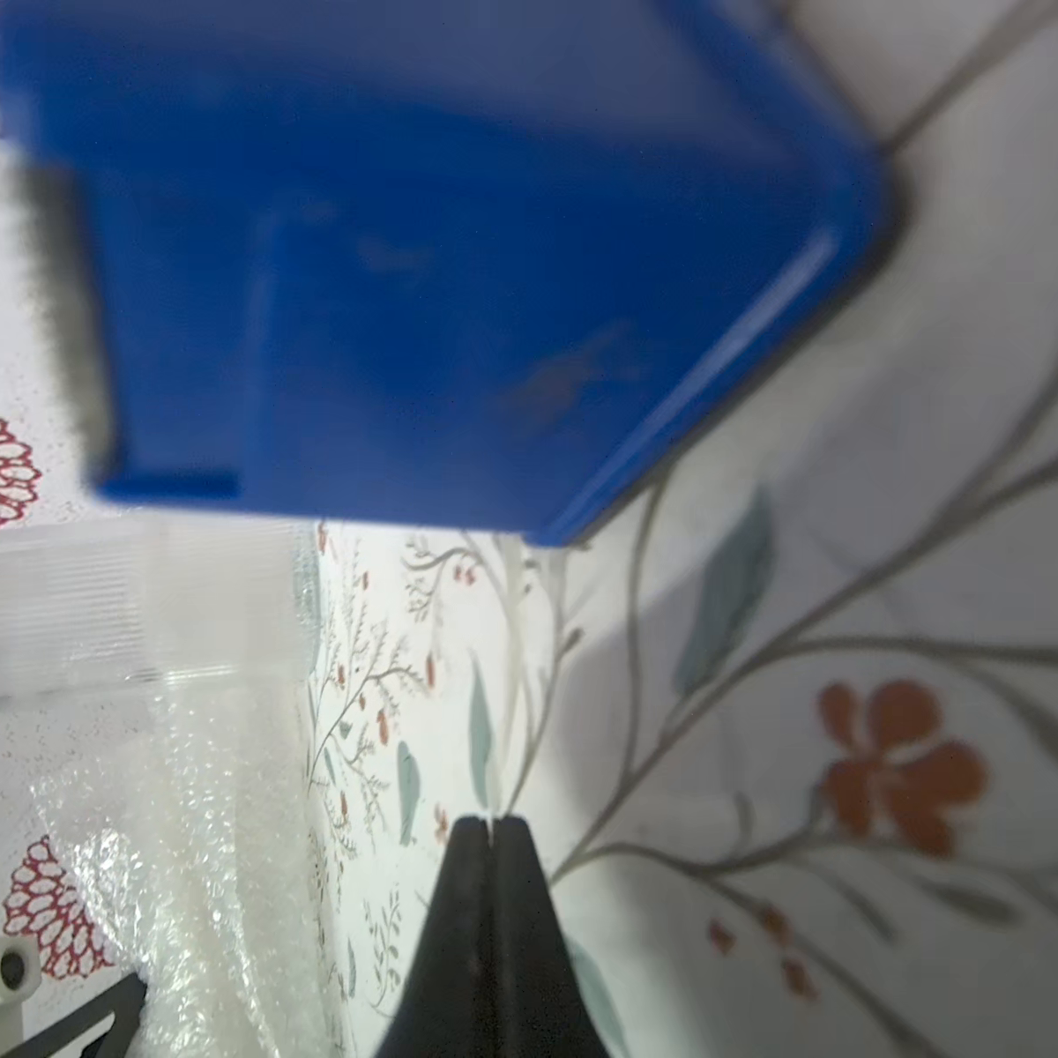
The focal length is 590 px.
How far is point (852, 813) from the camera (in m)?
0.06
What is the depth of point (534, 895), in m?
0.08
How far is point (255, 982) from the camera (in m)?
0.27
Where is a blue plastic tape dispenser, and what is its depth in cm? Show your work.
Pixel: (431, 277)
Opposite edges: (90, 273), (861, 273)
Span in the image = 861 - 90 = 771 px
Real span ≈ 6.1 cm
Distance = focal length * real span / span in the image = 590 * 6.1 / 771 = 4.7 cm
